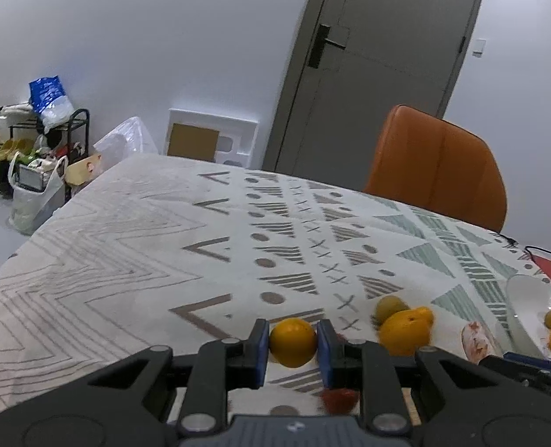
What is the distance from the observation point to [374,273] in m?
0.31

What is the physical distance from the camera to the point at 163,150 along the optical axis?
161.3 cm

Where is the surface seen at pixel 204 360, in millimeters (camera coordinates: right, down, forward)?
(-21, 39, 85)

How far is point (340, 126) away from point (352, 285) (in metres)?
1.51

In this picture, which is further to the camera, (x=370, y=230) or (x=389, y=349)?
(x=370, y=230)

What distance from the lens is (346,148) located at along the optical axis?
5.624ft

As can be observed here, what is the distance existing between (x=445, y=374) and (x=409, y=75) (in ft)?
5.92

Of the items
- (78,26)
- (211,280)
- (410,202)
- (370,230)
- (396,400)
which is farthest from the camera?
(78,26)

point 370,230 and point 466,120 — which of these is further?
point 466,120

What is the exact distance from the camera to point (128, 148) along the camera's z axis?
1.41m

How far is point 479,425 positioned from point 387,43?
1.78m

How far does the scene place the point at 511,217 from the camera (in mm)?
1058

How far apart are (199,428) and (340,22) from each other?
173.0 cm

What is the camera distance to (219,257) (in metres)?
0.28

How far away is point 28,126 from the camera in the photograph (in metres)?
1.39

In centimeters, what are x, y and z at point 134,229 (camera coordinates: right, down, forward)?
(-13.5, 0.4, 29.3)

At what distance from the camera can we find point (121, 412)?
5.6 cm

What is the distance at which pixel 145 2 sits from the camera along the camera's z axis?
4.192 feet

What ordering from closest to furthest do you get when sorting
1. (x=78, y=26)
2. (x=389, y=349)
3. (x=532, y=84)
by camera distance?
(x=389, y=349) → (x=532, y=84) → (x=78, y=26)

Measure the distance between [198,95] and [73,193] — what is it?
0.80m

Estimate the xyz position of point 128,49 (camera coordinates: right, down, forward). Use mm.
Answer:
(-764, -910, 1391)

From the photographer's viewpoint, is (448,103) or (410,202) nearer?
(410,202)

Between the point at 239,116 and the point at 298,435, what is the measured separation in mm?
1680
